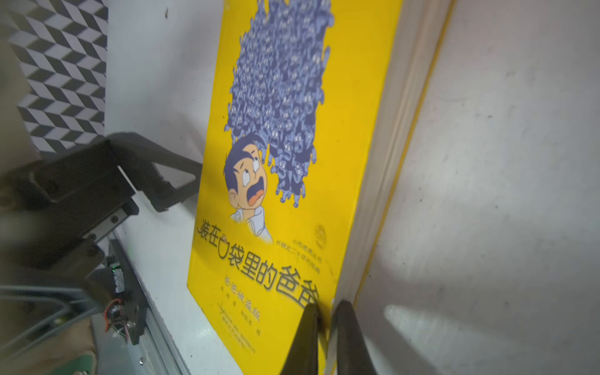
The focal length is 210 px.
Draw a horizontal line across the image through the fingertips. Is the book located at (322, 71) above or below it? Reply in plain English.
In the image, the book located at (322, 71) is above the fingertips.
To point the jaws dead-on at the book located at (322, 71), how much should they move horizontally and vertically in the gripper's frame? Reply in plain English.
Needs 0.4 centimetres right and 9.2 centimetres up to point at the book.
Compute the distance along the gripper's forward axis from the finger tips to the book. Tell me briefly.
The book: 3.4 centimetres.
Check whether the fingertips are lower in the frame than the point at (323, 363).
No.
